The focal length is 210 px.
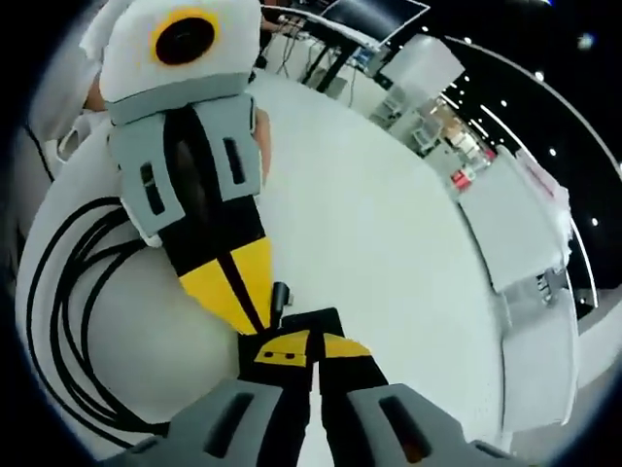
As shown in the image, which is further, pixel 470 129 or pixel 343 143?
pixel 470 129

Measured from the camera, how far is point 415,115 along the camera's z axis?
8.912ft

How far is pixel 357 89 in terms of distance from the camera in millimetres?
1460

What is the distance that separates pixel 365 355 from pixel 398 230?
19.8cm

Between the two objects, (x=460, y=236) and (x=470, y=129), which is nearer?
(x=460, y=236)

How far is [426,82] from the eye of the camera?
9.852ft

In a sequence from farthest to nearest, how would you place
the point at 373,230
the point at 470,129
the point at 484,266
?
the point at 470,129 → the point at 484,266 → the point at 373,230

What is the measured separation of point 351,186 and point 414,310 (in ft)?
0.518

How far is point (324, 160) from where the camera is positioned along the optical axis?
23.7cm

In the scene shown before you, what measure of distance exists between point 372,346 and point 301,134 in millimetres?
248

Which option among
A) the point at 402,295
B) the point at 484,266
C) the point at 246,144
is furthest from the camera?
the point at 484,266

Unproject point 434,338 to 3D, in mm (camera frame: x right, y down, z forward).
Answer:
(129, 118, 185)

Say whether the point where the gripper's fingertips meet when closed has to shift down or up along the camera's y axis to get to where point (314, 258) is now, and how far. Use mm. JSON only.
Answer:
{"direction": "up", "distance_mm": 37}

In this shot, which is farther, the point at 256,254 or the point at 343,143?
the point at 343,143

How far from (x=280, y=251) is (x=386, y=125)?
4.009 metres

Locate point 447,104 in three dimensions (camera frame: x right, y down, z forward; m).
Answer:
(3.644, -3.732, 4.218)

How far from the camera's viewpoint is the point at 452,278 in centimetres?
28.0

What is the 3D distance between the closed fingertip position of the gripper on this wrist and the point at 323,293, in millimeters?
22

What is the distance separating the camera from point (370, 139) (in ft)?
1.256

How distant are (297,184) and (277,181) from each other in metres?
0.021

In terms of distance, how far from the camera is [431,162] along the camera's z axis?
8.108ft

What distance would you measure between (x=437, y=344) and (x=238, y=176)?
0.249m

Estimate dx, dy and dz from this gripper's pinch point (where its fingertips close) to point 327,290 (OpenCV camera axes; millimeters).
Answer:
(-7, -14, 18)

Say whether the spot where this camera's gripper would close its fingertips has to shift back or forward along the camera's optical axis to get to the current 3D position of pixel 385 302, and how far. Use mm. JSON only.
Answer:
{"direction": "forward", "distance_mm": 44}

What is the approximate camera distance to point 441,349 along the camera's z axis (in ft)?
0.598

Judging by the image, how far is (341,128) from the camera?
0.329 m

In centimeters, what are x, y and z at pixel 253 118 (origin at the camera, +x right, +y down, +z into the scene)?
(-3.7, -6.3, 9.4)
